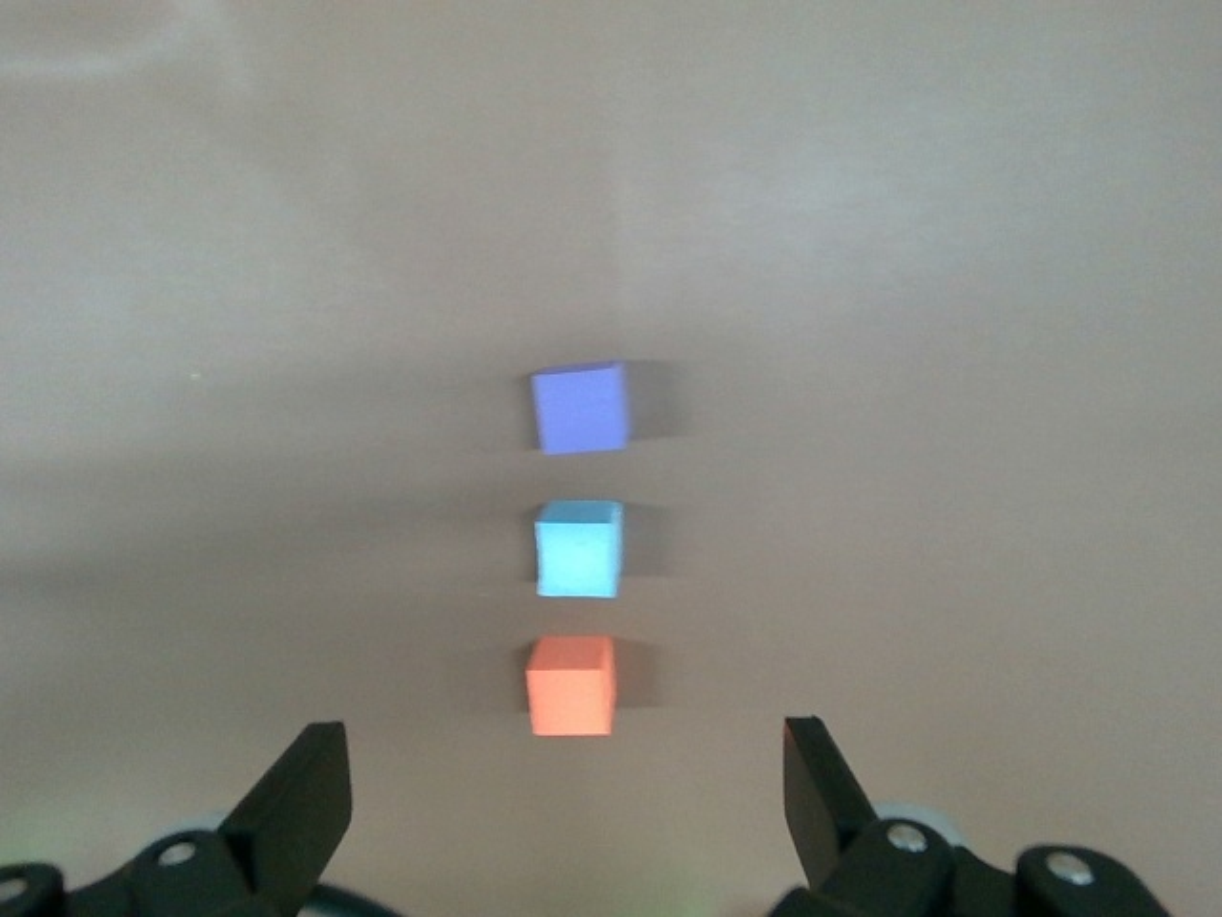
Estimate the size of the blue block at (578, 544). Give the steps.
Physical span ~ 7.9 cm
Opposite edges: (578, 501), (578, 595)
Span in the image = 595 - 501 = 94 px
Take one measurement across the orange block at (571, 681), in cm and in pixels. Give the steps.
Physical span ~ 8.1 cm
Opposite edges: (571, 637), (571, 734)
Span in the image = 734 - 637 = 97 px
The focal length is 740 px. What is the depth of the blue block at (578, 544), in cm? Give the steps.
Distance = focal length * physical span / span in the image = 740 * 7.9 / 94 = 62.2 cm
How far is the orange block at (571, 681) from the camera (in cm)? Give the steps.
Distance = focal length * physical span / span in the image = 740 * 8.1 / 97 = 61.8 cm
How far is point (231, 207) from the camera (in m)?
0.598
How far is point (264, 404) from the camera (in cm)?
63.9
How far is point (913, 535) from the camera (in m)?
0.605
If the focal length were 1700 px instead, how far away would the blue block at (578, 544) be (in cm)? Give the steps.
Distance = focal length * physical span / span in the image = 1700 * 7.9 / 94 = 142.9 cm
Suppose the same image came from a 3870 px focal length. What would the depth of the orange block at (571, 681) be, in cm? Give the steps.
Distance = focal length * physical span / span in the image = 3870 * 8.1 / 97 = 323.2 cm
